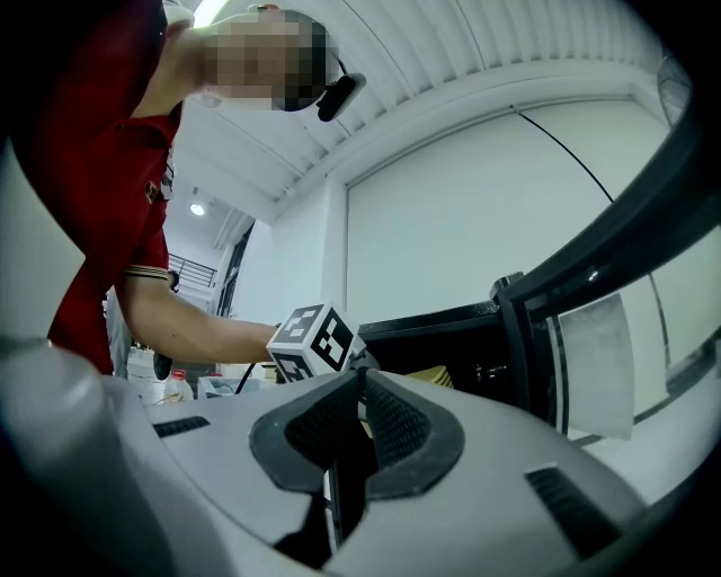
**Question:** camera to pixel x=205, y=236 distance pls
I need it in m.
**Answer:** Approximately 5.146m

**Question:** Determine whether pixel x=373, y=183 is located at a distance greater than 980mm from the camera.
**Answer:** Yes

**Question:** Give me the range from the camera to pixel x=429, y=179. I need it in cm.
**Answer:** Approximately 107.5cm

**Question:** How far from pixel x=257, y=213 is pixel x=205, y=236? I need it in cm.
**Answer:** Approximately 567.6cm

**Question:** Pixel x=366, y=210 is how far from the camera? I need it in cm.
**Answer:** Approximately 138.2cm

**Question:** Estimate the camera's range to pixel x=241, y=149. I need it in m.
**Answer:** Approximately 1.411m

